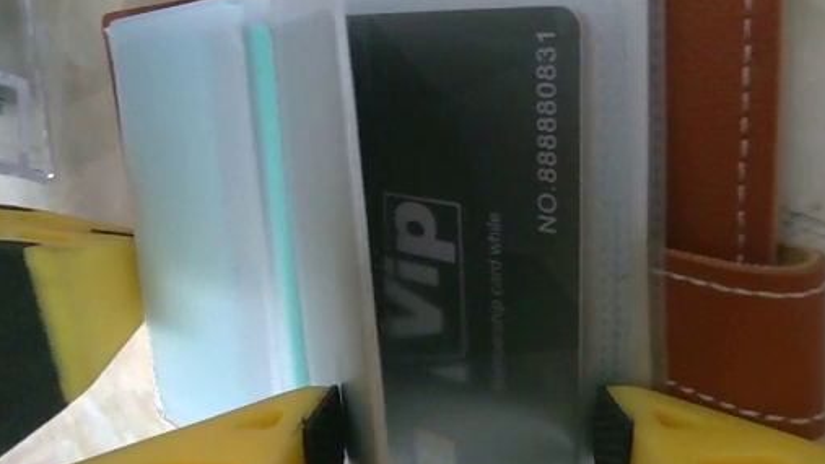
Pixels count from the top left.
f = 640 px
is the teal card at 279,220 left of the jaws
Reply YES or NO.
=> YES
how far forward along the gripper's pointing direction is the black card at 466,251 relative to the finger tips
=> 0.013 m
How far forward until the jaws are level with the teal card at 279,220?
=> 0.035 m
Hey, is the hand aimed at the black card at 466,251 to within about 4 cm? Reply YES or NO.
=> YES
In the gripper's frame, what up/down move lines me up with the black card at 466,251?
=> up 0.020 m
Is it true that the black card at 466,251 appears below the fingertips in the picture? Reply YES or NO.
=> NO
